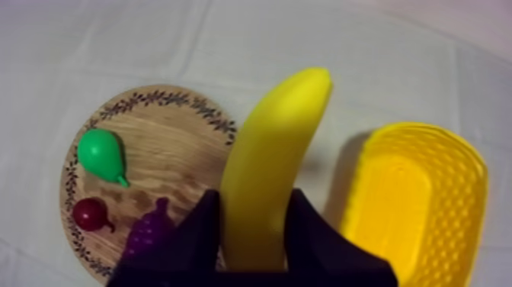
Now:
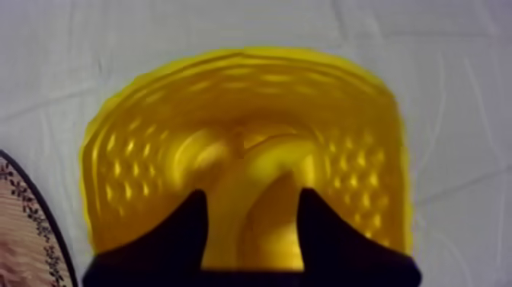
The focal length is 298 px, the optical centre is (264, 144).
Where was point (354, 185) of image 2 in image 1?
[452, 215]
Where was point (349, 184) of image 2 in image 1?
[449, 214]
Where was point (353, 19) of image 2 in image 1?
[469, 125]
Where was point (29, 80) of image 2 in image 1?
[264, 71]
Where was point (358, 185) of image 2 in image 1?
[454, 215]
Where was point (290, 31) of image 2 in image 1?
[436, 120]
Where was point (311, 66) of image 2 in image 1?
[460, 146]
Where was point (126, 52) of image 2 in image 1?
[345, 90]
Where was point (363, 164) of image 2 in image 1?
[460, 204]
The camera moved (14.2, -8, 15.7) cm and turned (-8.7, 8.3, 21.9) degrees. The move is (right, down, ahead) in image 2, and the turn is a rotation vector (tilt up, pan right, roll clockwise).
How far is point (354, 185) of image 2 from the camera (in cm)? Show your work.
Match in image 1: (452, 215)
Lens distortion: too large to triangulate
Estimated depth ≈ 21.3 cm
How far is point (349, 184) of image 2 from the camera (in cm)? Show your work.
Match in image 1: (449, 214)
Lens distortion: too large to triangulate
Estimated depth ≈ 21.8 cm
